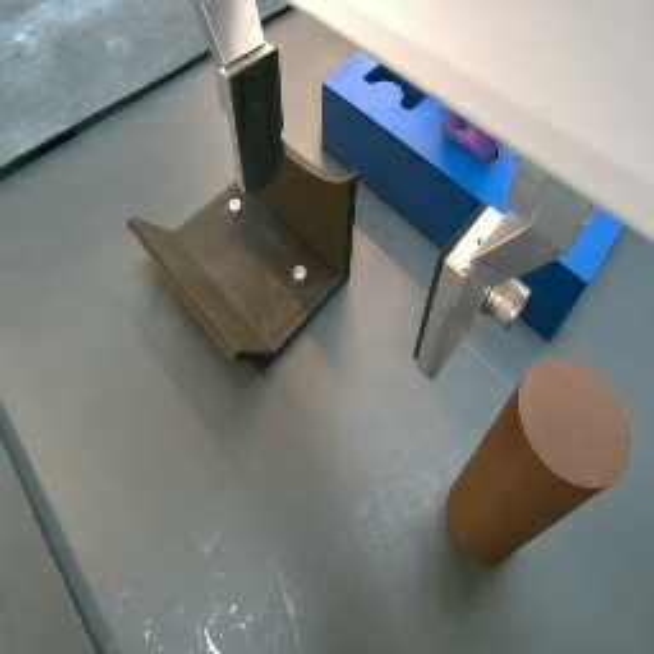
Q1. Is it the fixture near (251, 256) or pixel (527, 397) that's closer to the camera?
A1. Pixel (527, 397) is closer to the camera.

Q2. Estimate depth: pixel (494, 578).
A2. Around 217 mm.

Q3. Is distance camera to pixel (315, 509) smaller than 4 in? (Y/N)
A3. N

